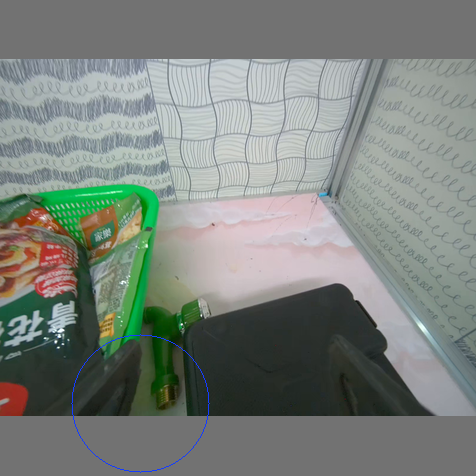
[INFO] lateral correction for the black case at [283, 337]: 47 mm to the right
